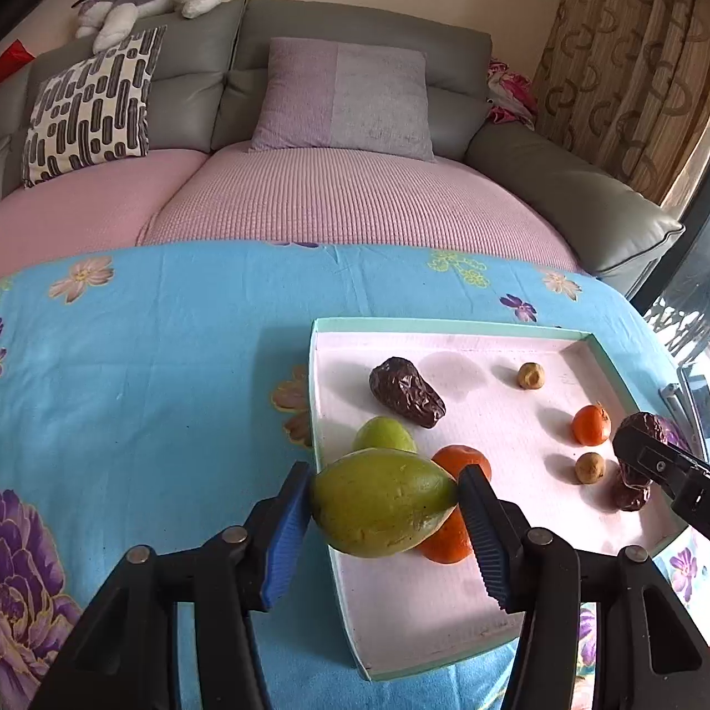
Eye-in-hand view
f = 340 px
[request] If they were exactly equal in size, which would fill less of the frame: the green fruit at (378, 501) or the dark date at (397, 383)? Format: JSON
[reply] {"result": "the dark date"}
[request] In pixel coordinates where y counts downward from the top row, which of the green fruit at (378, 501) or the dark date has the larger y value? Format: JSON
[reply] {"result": "the green fruit"}
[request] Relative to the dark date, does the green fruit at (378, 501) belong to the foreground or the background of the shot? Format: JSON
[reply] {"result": "the foreground"}
